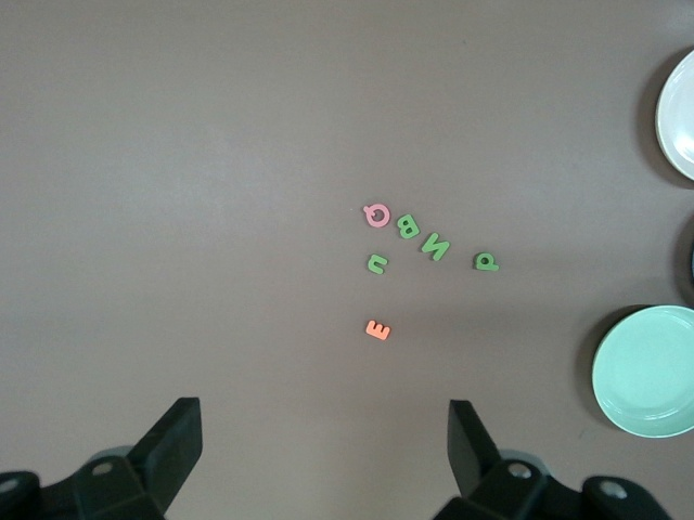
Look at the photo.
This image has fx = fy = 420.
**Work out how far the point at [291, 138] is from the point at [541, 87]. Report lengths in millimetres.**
About 358 millimetres.

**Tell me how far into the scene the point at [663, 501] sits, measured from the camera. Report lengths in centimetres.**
65.1 centimetres from the camera.

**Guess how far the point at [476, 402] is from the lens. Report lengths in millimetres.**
635 millimetres.

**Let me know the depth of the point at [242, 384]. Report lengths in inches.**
Somewhere near 24.9 inches.

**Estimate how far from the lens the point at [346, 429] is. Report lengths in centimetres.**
Close to 64.1 centimetres.

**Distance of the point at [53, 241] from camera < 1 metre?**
Yes.

